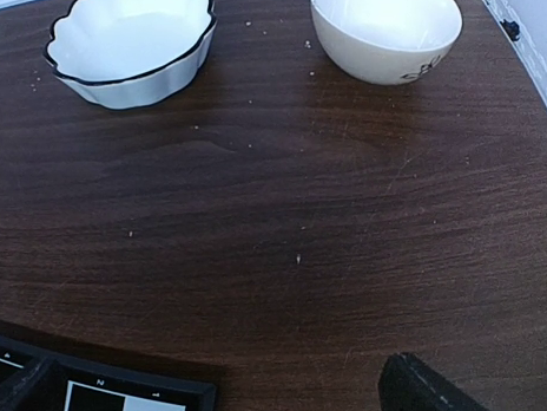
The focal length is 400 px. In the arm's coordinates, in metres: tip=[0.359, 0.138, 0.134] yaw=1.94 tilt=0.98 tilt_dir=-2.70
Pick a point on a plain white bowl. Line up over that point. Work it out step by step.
Plain white bowl: at (388, 23)
Spot straight below the gripper: (248, 392)
Error right in the image ≈ 0.135 m
Error up in the image ≈ 0.265 m
Image right, in the arm's axes = (cos(yaw), sin(yaw)) = (cos(1.94), sin(1.94)) = (-0.361, 0.933)
Image up, in the arm's axes = (-sin(yaw), cos(yaw)) = (-0.933, -0.361)
Move = error right * image right + error up * image up = 0.135 * (-0.361, 0.933) + 0.265 * (-0.933, -0.361) = (-0.296, 0.030) m
Target = tip + move = (0.359, 0.138) + (-0.296, 0.030) = (0.063, 0.168) m
Distance to move = sqrt((-0.296)^2 + 0.030^2) = 0.298 m
Lined up before moving (within 0.02 m)? 0.298 >= 0.02, so no
